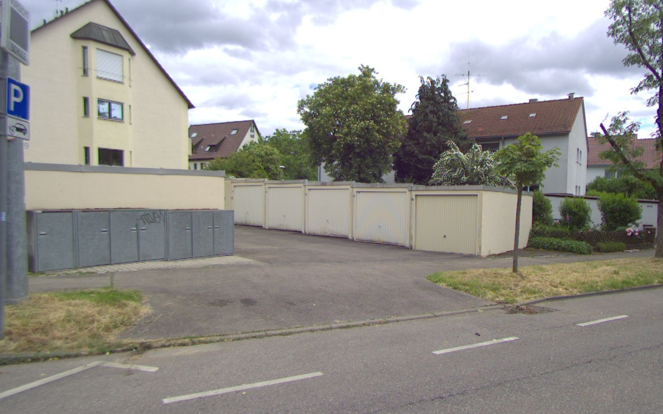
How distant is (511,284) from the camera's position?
913cm

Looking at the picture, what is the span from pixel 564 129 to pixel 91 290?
28992 mm

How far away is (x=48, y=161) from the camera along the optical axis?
10122 mm

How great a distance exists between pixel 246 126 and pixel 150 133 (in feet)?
142

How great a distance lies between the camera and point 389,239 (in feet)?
57.7

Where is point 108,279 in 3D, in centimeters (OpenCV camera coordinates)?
(-431, 137, 858)

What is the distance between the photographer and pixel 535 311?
24.2ft

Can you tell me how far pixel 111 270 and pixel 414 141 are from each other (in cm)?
2247

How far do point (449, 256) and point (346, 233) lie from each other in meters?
6.31

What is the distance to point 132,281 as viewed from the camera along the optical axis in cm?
838

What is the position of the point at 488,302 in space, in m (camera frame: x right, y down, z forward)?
(3.06, 1.79, 8.11)

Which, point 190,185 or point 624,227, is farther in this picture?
point 624,227

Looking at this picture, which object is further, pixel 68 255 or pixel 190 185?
pixel 190 185

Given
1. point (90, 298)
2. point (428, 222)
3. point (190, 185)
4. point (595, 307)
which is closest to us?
point (90, 298)

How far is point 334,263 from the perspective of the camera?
450 inches

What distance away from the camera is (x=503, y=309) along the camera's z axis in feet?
24.8

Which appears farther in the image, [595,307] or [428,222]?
[428,222]

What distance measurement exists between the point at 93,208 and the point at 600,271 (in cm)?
1264

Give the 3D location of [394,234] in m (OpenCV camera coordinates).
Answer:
(2.62, 1.08, 17.45)

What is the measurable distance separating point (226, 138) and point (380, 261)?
204 ft

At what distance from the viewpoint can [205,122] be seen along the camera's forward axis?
250 feet

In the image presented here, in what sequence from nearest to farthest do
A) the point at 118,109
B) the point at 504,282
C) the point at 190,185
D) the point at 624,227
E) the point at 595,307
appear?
1. the point at 595,307
2. the point at 504,282
3. the point at 190,185
4. the point at 624,227
5. the point at 118,109

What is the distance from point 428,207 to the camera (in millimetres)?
16456
